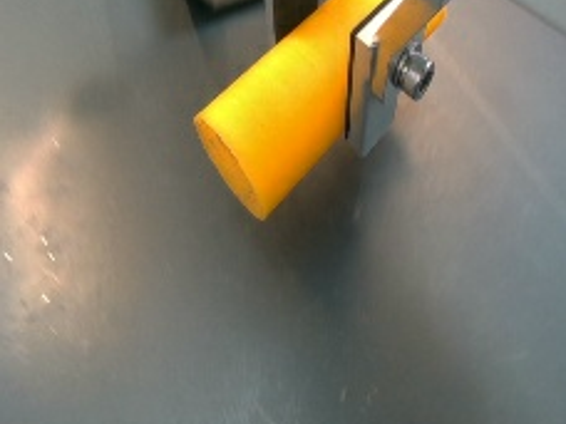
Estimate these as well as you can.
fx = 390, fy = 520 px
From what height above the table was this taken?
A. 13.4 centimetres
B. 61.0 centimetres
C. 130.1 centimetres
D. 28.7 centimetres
A
